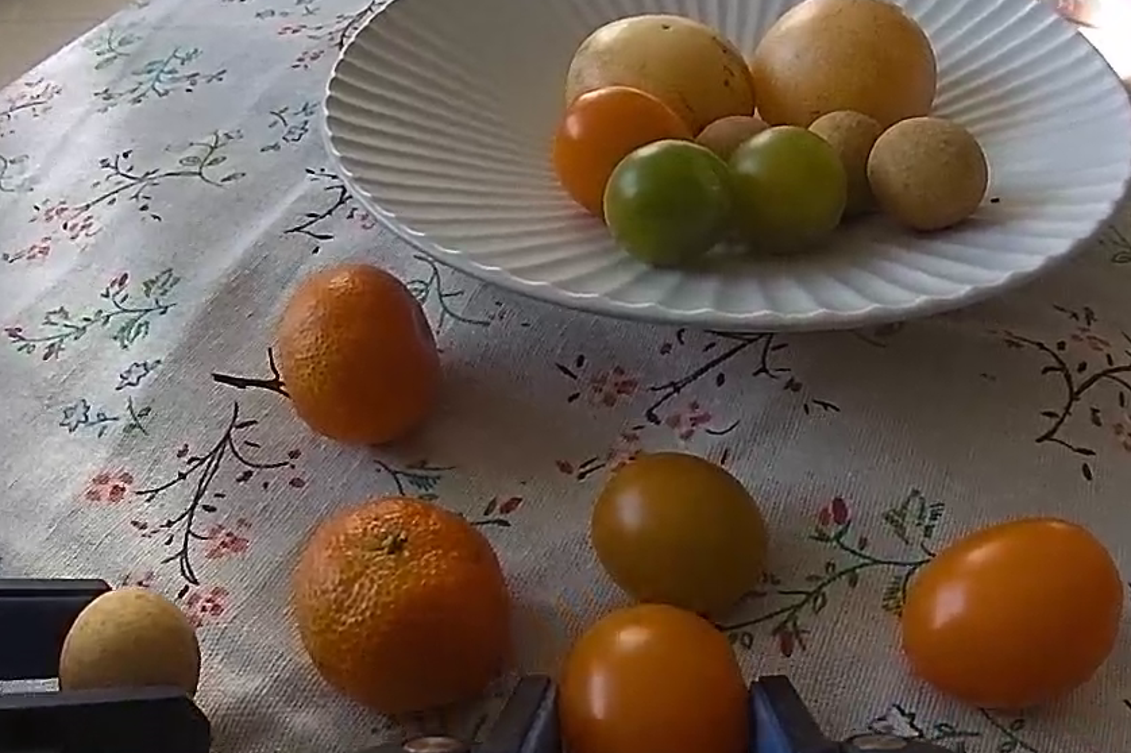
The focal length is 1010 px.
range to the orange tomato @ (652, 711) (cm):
13.0
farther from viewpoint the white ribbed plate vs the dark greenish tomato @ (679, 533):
white ribbed plate
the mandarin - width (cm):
3.6
